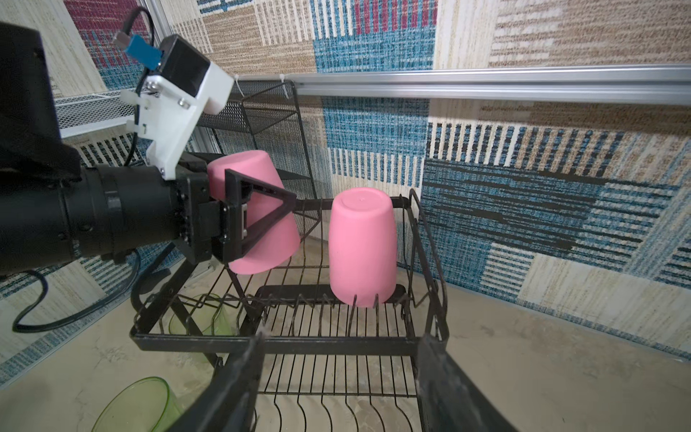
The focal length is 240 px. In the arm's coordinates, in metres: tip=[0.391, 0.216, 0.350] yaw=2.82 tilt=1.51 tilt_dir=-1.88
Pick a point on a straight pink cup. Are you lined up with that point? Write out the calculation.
Straight pink cup: at (361, 247)
Going straight down, the gripper lands: below the image
Gap right in the image ≈ 0.013 m
Gap up in the image ≈ 0.129 m
Image right, in the arm's axes = (cos(yaw), sin(yaw)) = (cos(2.82), sin(2.82)) = (-0.949, 0.316)
Image up, in the arm's axes = (-sin(yaw), cos(yaw)) = (-0.316, -0.949)
Move = gap right × image right + gap up × image up = 0.013 × (-0.949, 0.316) + 0.129 × (-0.316, -0.949) = (-0.053, -0.118) m
Goal = tip + move = (0.391, 0.216) + (-0.053, -0.118) = (0.338, 0.098) m
Distance to move = √((-0.053)² + (-0.118)²) = 0.129 m
Lined up (within 0.02 m)? 0.129 ≥ 0.02, so no
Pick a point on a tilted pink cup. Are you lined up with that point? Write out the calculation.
Tilted pink cup: at (271, 249)
Going straight down, the gripper lands: below the image
Gap right in the image ≈ -0.079 m
Gap up in the image ≈ 0.138 m
Image right, in the arm's axes = (cos(yaw), sin(yaw)) = (cos(2.82), sin(2.82)) = (-0.949, 0.316)
Image up, in the arm's axes = (-sin(yaw), cos(yaw)) = (-0.316, -0.949)
Move = gap right × image right + gap up × image up = -0.079 × (-0.949, 0.316) + 0.138 × (-0.316, -0.949) = (0.031, -0.156) m
Goal = tip + move = (0.391, 0.216) + (0.031, -0.156) = (0.422, 0.060) m
Distance to move = √(0.031² + (-0.156)²) = 0.159 m
Lined up (within 0.02 m)? 0.159 ≥ 0.02, so no
